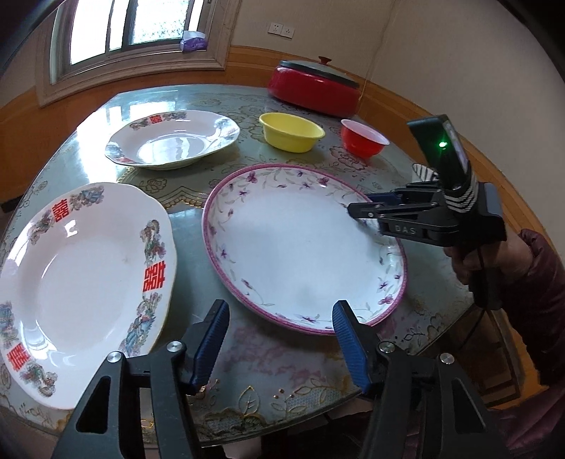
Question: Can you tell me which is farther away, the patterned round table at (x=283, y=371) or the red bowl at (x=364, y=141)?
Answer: the red bowl

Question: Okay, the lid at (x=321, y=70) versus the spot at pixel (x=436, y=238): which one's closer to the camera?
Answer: the spot at pixel (x=436, y=238)

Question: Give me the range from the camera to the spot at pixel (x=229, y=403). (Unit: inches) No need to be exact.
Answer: roughly 5 in

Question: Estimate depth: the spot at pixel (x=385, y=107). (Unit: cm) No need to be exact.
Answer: roughly 128 cm

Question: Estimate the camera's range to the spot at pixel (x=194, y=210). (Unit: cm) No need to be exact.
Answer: roughly 22 cm

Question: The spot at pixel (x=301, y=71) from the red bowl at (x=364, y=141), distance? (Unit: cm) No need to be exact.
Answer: roughly 36 cm

